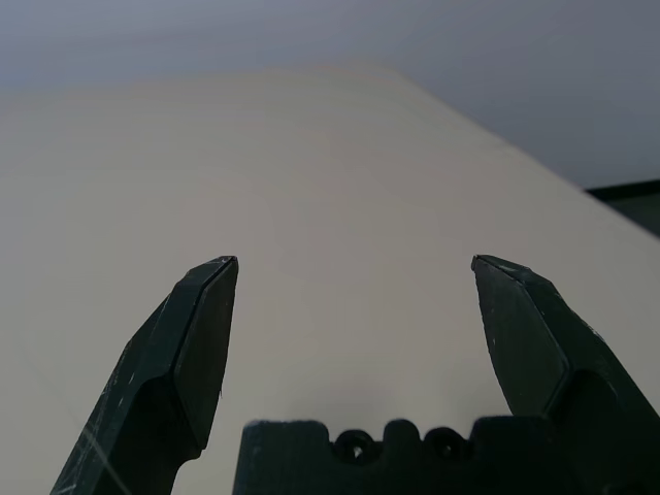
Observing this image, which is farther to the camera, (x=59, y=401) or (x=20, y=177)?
(x=20, y=177)

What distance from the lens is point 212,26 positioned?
2.047 feet

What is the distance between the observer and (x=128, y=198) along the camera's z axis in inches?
15.47

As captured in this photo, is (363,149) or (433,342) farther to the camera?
(363,149)

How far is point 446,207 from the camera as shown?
13.24 inches

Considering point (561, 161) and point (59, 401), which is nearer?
point (59, 401)

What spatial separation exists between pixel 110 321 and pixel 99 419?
20.1 cm

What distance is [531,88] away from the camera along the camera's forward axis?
0.855 meters

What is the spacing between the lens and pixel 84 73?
61.2 cm

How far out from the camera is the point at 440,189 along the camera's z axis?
1.202 feet

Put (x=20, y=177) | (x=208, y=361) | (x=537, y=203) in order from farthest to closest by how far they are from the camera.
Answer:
(x=20, y=177), (x=537, y=203), (x=208, y=361)

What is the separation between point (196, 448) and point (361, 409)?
0.365 feet

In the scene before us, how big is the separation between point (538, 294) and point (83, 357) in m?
0.233

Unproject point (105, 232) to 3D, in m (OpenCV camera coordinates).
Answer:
(-0.187, -0.013, 0.345)

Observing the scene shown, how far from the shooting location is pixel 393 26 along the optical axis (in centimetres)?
69.6

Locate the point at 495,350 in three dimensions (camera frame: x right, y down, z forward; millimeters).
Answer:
(45, 27, 106)

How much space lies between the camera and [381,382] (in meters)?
0.198

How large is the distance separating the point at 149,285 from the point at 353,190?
0.634 ft

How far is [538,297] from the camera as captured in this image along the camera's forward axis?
0.299 feet

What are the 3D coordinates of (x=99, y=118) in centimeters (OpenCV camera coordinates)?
(-31.7, -18.2, 56.7)

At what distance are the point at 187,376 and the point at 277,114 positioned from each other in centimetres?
51.6

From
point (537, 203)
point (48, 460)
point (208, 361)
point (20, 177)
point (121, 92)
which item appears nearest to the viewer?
point (208, 361)

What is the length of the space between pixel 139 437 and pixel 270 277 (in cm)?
20.1
